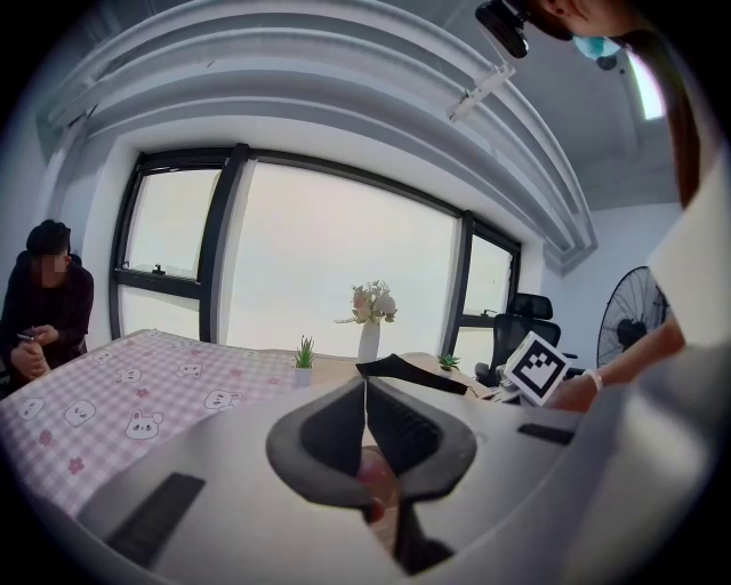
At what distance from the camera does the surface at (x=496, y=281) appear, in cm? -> 147.4 cm.
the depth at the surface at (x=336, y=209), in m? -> Estimated at 1.031 m.
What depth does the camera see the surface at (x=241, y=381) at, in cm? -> Maybe 39.7 cm.
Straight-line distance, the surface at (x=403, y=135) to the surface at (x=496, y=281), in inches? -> About 59.6 in apart.
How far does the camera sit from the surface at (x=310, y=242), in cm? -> About 100.7 cm.
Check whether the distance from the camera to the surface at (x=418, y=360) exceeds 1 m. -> no
